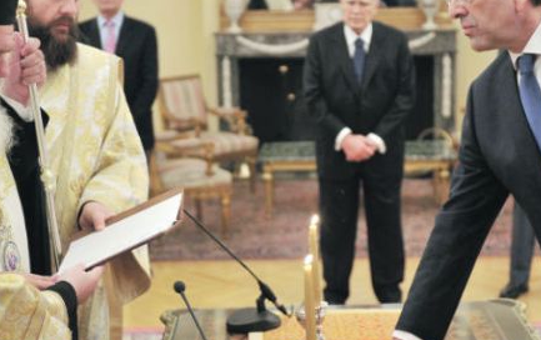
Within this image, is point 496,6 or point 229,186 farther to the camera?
point 229,186

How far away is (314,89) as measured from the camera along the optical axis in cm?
521

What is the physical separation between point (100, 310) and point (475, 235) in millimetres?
1323

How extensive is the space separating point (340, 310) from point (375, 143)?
206 centimetres

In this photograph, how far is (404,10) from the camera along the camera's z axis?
1011 cm

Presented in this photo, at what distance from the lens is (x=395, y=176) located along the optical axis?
5.10 m

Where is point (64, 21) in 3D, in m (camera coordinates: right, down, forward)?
(-0.68, -0.49, 3.05)

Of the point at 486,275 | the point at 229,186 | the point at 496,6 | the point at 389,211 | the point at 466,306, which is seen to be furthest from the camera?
the point at 229,186

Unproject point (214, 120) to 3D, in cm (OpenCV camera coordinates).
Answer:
(-63, -55, 1026)

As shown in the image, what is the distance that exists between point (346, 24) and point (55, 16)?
2477 mm

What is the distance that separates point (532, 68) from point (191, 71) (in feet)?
26.7

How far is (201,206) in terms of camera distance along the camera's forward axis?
821cm

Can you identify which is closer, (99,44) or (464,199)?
(464,199)

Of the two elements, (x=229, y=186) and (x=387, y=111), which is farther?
(x=229, y=186)

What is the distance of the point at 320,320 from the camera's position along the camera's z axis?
2.30 m

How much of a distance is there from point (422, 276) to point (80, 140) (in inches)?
53.2

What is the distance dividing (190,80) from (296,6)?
1.73m

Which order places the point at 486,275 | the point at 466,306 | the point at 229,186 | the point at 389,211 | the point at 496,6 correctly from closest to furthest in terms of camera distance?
the point at 496,6, the point at 466,306, the point at 389,211, the point at 486,275, the point at 229,186

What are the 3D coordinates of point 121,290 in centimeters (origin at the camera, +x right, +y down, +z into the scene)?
(-53, 43, 324)

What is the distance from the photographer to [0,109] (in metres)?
2.59

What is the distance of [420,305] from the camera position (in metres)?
2.34

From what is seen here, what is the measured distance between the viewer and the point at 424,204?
8520 millimetres

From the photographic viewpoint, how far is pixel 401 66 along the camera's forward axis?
5190mm
